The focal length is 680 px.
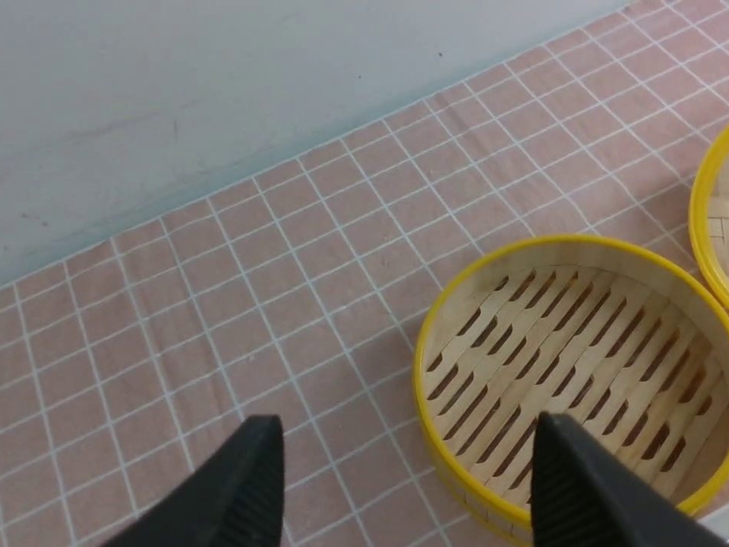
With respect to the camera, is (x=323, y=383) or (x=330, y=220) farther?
(x=330, y=220)

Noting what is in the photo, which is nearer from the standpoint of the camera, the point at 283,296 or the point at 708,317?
the point at 708,317

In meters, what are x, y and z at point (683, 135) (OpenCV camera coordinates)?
(0.287, -0.124, 0.616)

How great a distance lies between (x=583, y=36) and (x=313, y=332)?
419mm

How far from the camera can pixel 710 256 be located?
0.521 m

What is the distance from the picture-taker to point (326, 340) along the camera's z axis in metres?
0.564

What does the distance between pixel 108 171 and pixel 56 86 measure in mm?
94

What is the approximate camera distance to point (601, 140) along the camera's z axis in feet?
2.056

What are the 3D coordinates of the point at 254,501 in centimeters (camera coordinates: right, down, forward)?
(-1.5, 3.2, 9.6)

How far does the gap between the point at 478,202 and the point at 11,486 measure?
1.463 feet

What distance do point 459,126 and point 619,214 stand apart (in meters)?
0.177

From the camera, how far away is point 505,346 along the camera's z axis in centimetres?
50.5

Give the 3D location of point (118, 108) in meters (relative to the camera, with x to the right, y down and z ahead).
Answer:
(-0.196, -0.132, 0.556)

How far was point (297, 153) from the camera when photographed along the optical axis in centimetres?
68.0

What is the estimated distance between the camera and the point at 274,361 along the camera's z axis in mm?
562

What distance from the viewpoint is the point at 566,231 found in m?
0.582

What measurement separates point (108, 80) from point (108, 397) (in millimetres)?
252

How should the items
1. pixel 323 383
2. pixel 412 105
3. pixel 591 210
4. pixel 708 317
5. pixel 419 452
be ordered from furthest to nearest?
pixel 412 105, pixel 591 210, pixel 323 383, pixel 419 452, pixel 708 317

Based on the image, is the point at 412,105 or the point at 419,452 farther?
the point at 412,105

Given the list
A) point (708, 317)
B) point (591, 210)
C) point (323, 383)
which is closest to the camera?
point (708, 317)

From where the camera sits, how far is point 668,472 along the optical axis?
43.9 centimetres

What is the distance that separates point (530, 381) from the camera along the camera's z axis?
489mm

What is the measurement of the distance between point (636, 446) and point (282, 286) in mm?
310
